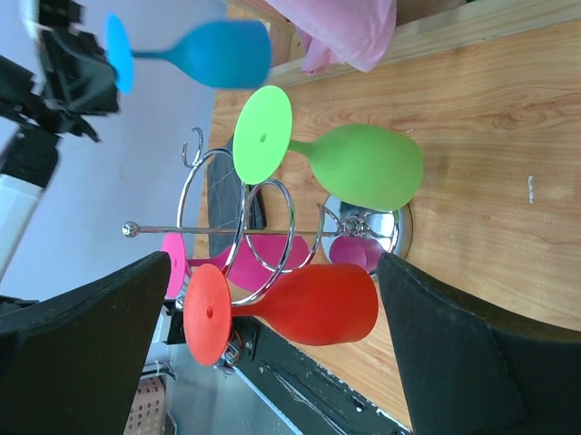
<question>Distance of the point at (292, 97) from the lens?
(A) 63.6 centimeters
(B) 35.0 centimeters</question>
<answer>A</answer>
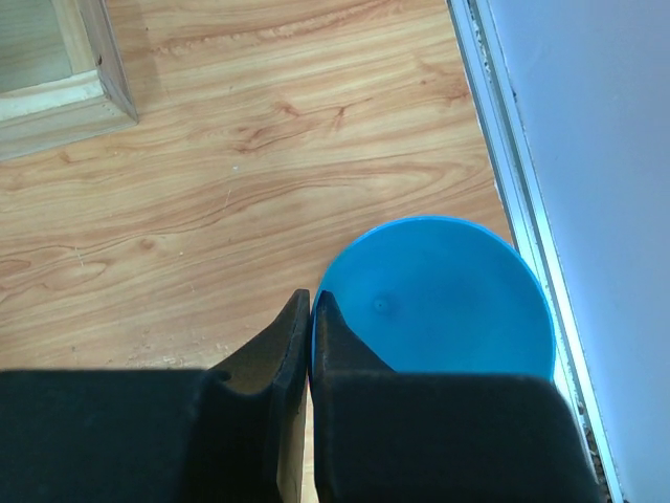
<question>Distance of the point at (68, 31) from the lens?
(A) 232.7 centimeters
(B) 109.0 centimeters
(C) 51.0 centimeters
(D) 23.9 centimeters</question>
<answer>D</answer>
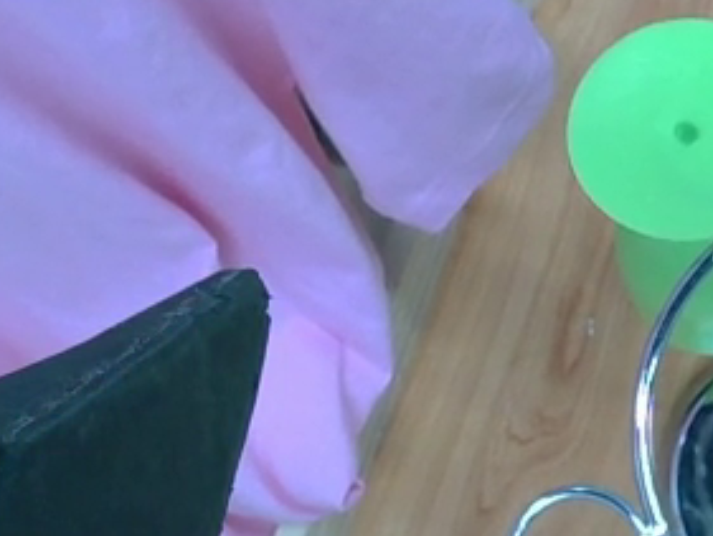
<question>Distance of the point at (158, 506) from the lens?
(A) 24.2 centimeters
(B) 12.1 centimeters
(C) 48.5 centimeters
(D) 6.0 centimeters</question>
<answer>B</answer>
